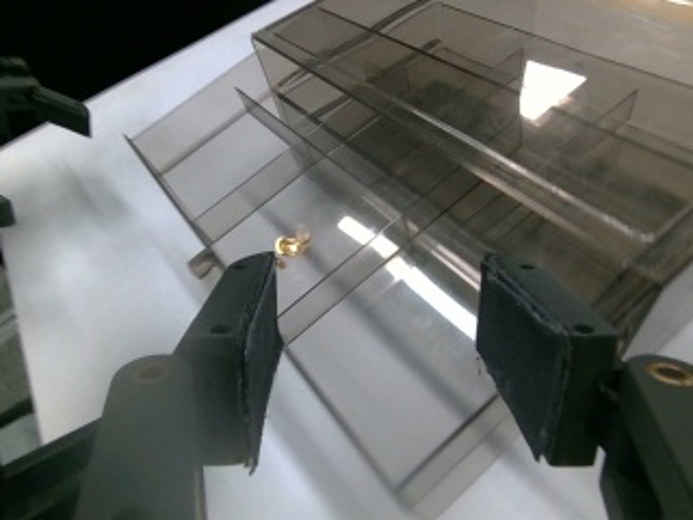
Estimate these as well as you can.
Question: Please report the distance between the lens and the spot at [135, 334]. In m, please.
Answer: about 0.284 m

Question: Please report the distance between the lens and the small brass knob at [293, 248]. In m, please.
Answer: about 0.295 m

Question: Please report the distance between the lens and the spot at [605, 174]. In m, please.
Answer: about 0.149 m

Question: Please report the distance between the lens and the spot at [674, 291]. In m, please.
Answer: about 0.136 m

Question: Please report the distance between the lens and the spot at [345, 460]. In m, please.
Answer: about 0.213 m

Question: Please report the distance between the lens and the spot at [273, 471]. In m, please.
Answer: about 0.218 m

